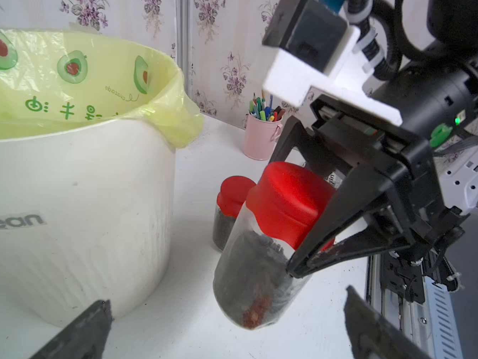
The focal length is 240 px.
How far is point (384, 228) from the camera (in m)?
0.150
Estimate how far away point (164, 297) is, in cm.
37.7
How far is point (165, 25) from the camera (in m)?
0.770
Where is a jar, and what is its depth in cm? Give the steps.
Location: (255, 288)
Edges: (240, 325), (305, 169)
Size in the image = sqrt((305 - 240)^2 + (325 - 169)^2) = 169 px
Actual size ≈ 14.1 cm
Depth = focal length * actual size / size in the image = 240 * 14.1 / 169 = 20.0 cm
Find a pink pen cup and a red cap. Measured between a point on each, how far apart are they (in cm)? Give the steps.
Pink pen cup: pixel (262, 132), depth ≈ 63.3 cm
Red cap: pixel (291, 194), depth ≈ 16.0 cm
Offset across the image ≈ 12.7 cm
Depth offset = 63.3 - 16.0 = 47.3 cm
Straight-line distance = sqrt(offset across the image^2 + depth offset^2) = sqrt(12.7^2 + 47.3^2) = 49.0 cm
